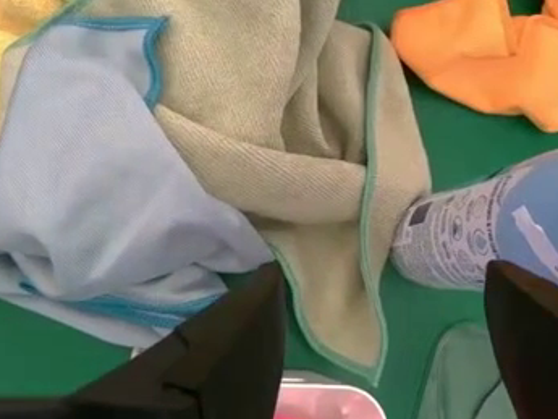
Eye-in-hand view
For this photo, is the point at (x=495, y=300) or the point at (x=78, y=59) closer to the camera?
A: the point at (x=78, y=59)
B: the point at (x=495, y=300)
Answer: B
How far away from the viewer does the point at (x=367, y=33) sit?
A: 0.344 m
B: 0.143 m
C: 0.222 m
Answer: A
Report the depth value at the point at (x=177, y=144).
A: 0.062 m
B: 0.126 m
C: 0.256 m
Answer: C
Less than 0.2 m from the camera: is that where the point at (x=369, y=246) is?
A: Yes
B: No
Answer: B
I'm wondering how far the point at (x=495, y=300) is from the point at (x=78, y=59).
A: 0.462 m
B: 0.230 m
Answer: B
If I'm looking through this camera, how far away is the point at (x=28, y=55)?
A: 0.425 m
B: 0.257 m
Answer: B
